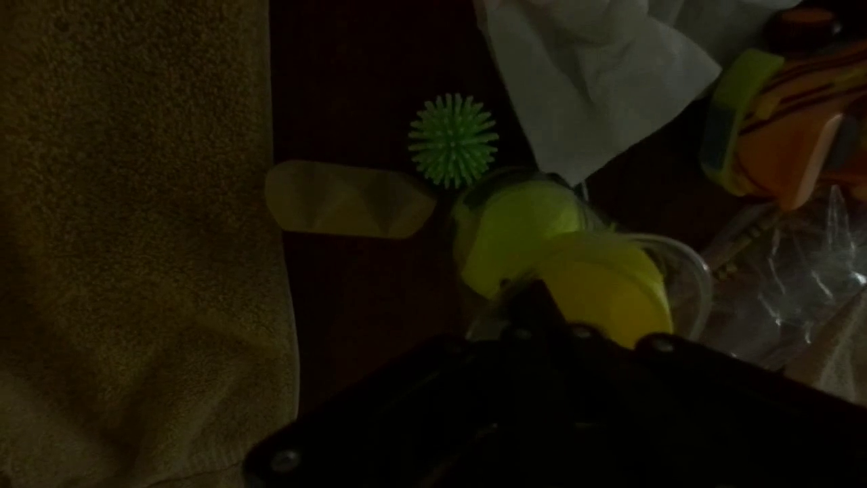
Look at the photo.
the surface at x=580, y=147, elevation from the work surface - 26 millimeters
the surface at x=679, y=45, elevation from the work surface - 26 millimeters
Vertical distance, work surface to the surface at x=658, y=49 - 25 millimeters
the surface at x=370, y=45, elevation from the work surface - 0 millimeters
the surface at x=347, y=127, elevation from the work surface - 0 millimeters
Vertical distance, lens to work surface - 203 millimeters
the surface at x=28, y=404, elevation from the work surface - 17 millimeters
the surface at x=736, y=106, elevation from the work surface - 23 millimeters
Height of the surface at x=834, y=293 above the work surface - 50 millimeters
